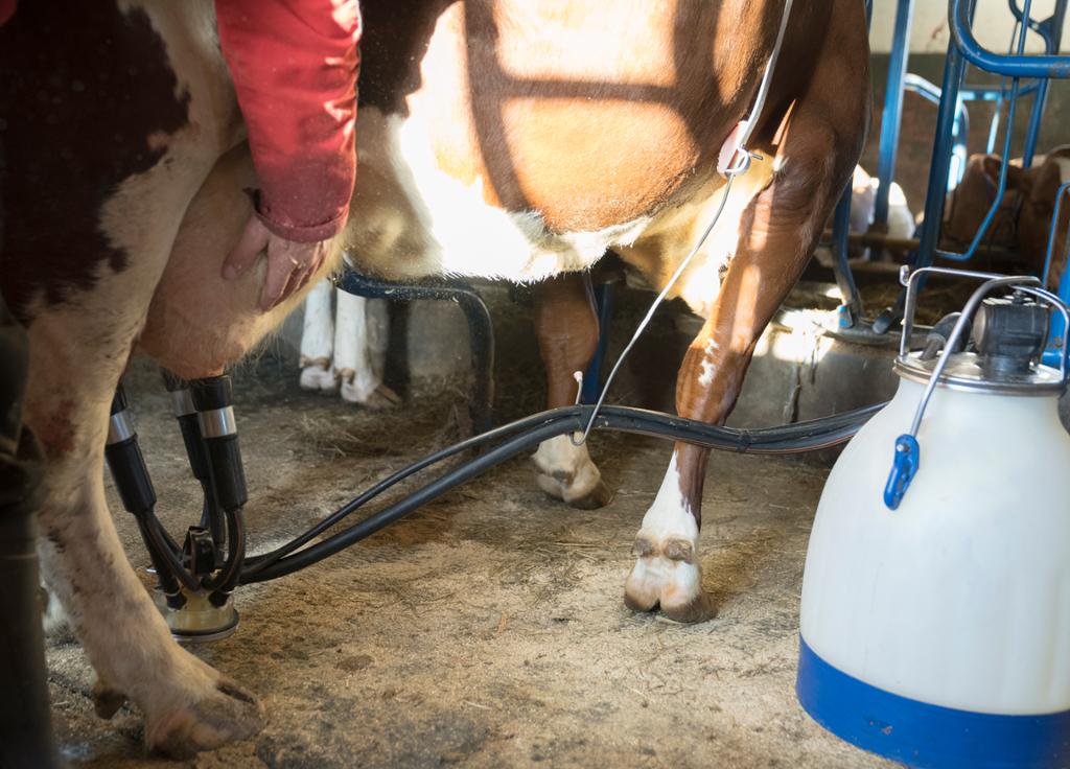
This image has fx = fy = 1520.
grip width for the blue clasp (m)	0.03
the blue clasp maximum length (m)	0.09
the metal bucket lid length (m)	0.20
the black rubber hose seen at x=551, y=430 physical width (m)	0.03
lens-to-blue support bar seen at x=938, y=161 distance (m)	3.06
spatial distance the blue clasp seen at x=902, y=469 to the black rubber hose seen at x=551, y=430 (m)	0.53
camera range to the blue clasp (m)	1.79
